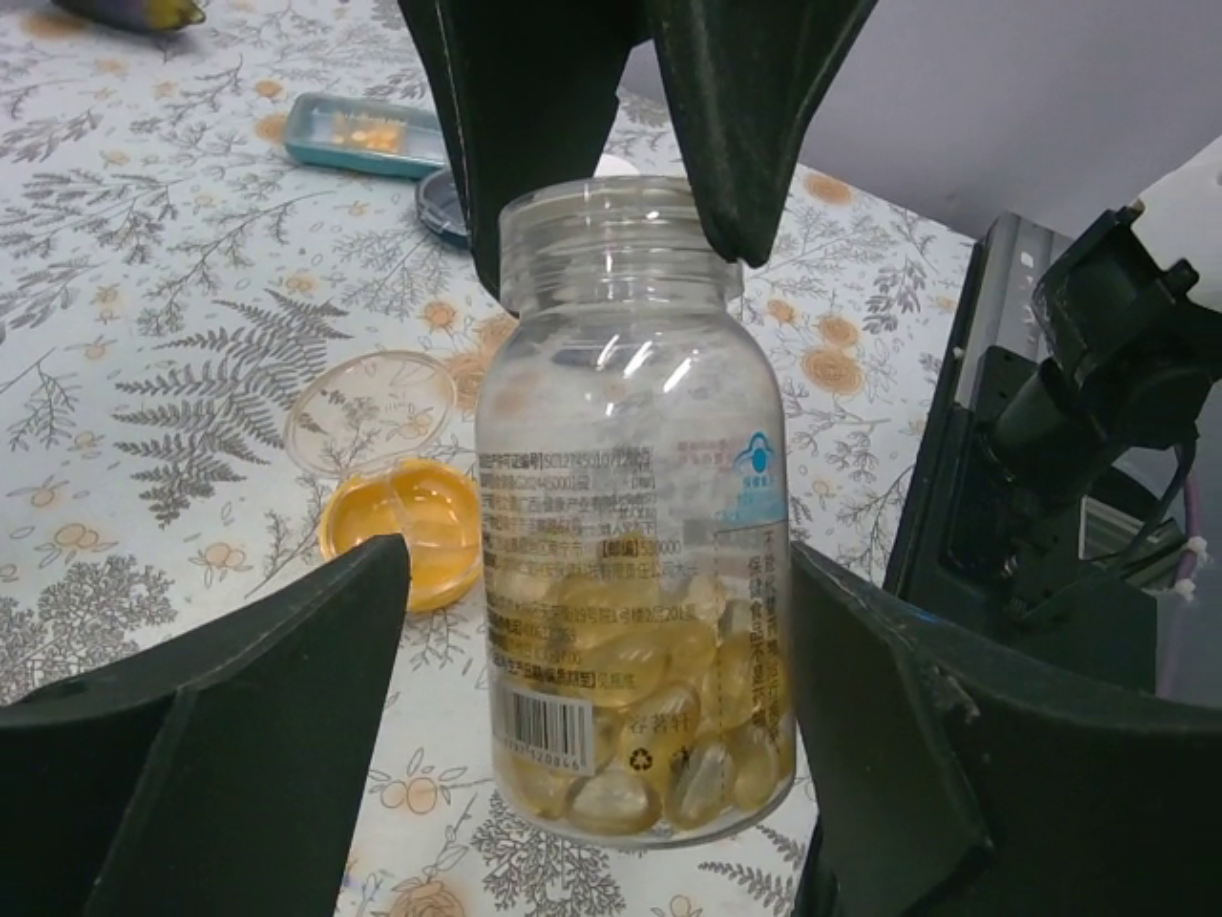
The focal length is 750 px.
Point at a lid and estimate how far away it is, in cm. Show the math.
Pixel: (375, 409)
Endpoints: (289, 454), (448, 375)
Apparent size = sqrt((448 - 289)^2 + (454 - 375)^2) = 178 px
Physical size ≈ 9.1 cm
Distance = focal length * physical size / apparent size = 750 * 9.1 / 178 = 38.3 cm
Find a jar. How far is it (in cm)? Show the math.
Pixel: (634, 520)
Endpoints: (620, 178), (645, 848)
Apparent size = sqrt((645 - 620)^2 + (848 - 178)^2) = 670 px
Physical size ≈ 9.2 cm
Distance = focal length * physical size / apparent size = 750 * 9.2 / 670 = 10.3 cm
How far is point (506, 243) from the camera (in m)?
0.113
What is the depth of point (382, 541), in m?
0.140
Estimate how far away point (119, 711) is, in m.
0.064
